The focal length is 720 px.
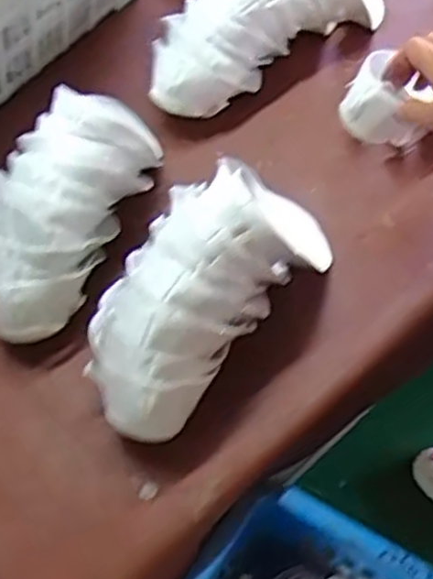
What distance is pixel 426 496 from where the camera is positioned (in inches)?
52.51

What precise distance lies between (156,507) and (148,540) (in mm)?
28

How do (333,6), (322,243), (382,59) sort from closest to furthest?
(322,243)
(382,59)
(333,6)

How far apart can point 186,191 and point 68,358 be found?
0.201 metres

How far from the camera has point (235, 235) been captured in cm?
64.4

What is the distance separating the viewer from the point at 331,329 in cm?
69.3

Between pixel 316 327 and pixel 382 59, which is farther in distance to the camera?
pixel 382 59

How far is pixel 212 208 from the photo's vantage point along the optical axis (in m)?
0.673

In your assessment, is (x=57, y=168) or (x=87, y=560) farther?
(x=57, y=168)

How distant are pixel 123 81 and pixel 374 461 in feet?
2.690

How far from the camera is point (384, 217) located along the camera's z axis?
794 millimetres

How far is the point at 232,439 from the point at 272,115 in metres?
0.436

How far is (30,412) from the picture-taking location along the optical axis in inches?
26.54

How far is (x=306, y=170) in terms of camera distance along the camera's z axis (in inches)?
33.33

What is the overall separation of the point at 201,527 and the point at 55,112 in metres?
0.434

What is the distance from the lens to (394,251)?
754mm

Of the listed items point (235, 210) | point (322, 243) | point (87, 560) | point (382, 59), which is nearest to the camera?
point (87, 560)

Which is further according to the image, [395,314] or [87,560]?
[395,314]

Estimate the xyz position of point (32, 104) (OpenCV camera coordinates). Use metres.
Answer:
(-0.249, -0.248, 0.989)

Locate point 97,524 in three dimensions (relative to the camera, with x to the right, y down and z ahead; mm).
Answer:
(-101, 199, 591)

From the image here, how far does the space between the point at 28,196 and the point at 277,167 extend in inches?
11.71

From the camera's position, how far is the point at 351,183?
0.833 m

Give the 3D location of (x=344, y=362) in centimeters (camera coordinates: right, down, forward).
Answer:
(12.0, 6.9, 67.8)
